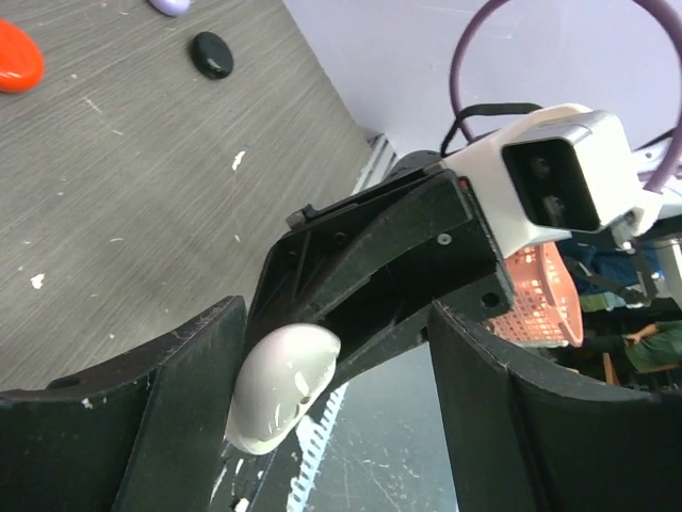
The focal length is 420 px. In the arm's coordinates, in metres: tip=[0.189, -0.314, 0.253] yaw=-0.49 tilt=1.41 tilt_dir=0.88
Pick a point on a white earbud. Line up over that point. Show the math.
White earbud: at (288, 370)
Spot straight below the gripper: (280, 319)
Error right in the picture ≈ -0.015 m
Error up in the picture ≈ -0.024 m
Picture right, in the arm's axes = (cos(yaw), sin(yaw)) = (cos(-0.49), sin(-0.49)) = (0.882, -0.471)
Picture up, in the arm's axes = (-sin(yaw), cos(yaw)) = (0.471, 0.882)
Move = error right × picture right + error up × picture up = -0.015 × (0.882, -0.471) + (-0.024) × (0.471, 0.882) = (-0.025, -0.014) m
New position = tip + move = (0.189, -0.314) + (-0.025, -0.014) = (0.164, -0.328) m
Distance to move = √((-0.025)² + (-0.014)²) = 0.029 m
Lined up already (within 0.02 m)? 0.029 ≥ 0.02, so no
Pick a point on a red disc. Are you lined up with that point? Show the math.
Red disc: at (22, 66)
Spot straight below the gripper: (280, 319)
Error right in the picture ≈ -0.092 m
Error up in the picture ≈ 0.194 m
Picture right, in the arm's axes = (cos(yaw), sin(yaw)) = (cos(-0.49), sin(-0.49)) = (0.882, -0.471)
Picture up, in the arm's axes = (-sin(yaw), cos(yaw)) = (0.471, 0.882)
Move = error right × picture right + error up × picture up = -0.092 × (0.882, -0.471) + 0.194 × (0.471, 0.882) = (0.010, 0.214) m
New position = tip + move = (0.189, -0.314) + (0.010, 0.214) = (0.199, -0.100) m
Distance to move = √(0.010² + 0.214²) = 0.214 m
Lined up (within 0.02 m)? 0.214 ≥ 0.02, so no
